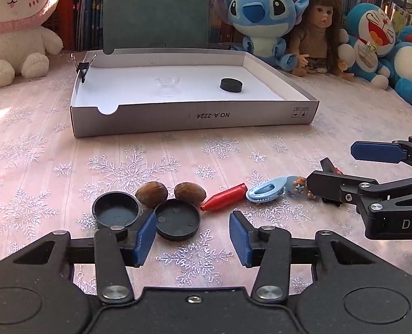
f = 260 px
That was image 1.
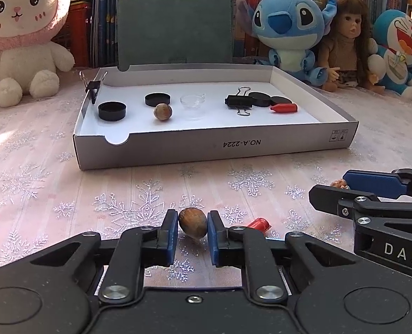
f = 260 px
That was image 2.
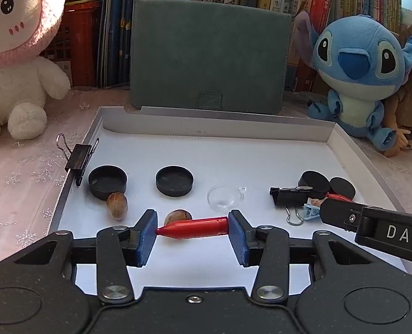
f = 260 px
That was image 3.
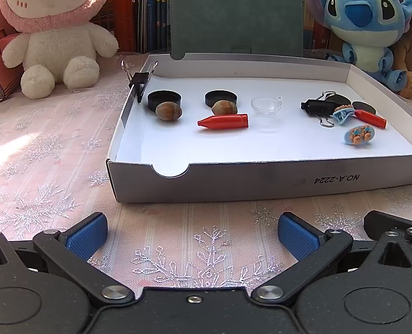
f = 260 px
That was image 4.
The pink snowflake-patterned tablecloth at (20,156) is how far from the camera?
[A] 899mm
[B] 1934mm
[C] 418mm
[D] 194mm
[D] 194mm

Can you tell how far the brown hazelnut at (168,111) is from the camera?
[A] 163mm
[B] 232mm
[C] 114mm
[B] 232mm

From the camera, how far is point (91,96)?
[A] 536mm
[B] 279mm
[B] 279mm

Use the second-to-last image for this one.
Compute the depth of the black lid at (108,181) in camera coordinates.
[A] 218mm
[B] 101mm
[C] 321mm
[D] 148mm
[A] 218mm

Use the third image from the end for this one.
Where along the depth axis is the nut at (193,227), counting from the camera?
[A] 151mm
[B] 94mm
[A] 151mm

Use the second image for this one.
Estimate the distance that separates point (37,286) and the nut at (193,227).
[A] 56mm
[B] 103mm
[B] 103mm

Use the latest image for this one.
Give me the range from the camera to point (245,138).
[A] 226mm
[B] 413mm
[A] 226mm

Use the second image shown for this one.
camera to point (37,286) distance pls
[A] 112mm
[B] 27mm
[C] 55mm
[C] 55mm

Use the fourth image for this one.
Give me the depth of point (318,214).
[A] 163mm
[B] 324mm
[A] 163mm

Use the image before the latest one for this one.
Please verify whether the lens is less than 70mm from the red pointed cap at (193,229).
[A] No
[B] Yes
[A] No

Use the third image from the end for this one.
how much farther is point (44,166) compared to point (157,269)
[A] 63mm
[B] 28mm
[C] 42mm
[A] 63mm

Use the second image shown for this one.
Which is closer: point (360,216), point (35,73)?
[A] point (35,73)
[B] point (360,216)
[B] point (360,216)

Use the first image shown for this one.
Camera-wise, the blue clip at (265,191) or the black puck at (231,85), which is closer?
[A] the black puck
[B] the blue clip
[B] the blue clip

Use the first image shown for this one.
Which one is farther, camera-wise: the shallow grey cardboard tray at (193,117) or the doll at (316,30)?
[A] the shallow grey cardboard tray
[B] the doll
[B] the doll

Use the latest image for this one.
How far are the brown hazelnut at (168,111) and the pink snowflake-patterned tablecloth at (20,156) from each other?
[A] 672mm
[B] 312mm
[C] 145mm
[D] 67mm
[C] 145mm

